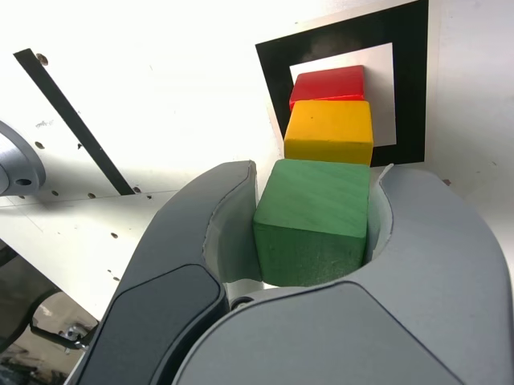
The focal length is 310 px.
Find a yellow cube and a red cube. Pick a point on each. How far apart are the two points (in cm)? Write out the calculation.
Yellow cube: pixel (327, 131), depth ≈ 14.7 cm
Red cube: pixel (338, 83), depth ≈ 17.9 cm
Offset in the image plane ≈ 3.7 cm
Depth offset = 17.9 - 14.7 = 3.2 cm
Distance = √(offset in the image plane² + depth offset²) = √(3.7² + 3.2²) = 4.9 cm
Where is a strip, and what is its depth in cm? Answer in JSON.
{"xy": [26, 56], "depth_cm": 24.2}
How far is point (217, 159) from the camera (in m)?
0.266
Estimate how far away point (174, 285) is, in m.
0.071
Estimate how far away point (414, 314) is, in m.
0.055
